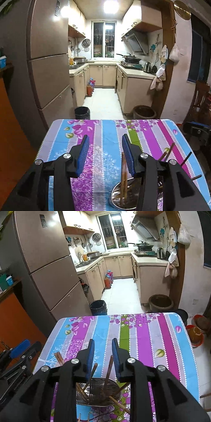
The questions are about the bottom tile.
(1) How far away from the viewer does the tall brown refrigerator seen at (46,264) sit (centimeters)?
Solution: 62.4cm.
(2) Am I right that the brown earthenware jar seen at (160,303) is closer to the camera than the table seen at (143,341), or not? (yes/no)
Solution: No.
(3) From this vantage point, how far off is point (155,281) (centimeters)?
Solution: 131.8cm.
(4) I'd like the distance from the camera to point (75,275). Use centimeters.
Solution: 103.6cm.
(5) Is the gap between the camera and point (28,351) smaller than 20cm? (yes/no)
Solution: Yes.
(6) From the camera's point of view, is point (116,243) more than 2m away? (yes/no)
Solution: Yes.
